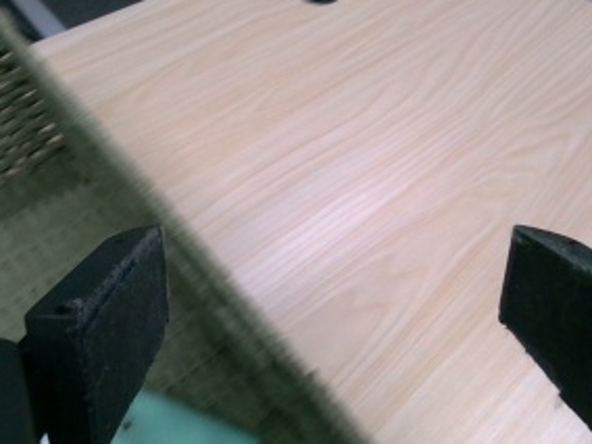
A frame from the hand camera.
Input: which one is more distant the spot at pixel <530, 167> or the spot at pixel <78, 328>
Output: The spot at pixel <530, 167>.
Input: From where this photo was taken, how far away is the spot at pixel <280, 134>?
Output: Roughly 36.2 centimeters.
Input: How much distance separates the camera from the spot at pixel <397, 149>?
Output: Roughly 36.4 centimeters.
Input: Does the spot at pixel <222, 234> lie farther from the camera than the spot at pixel <207, 115>?
Output: No.
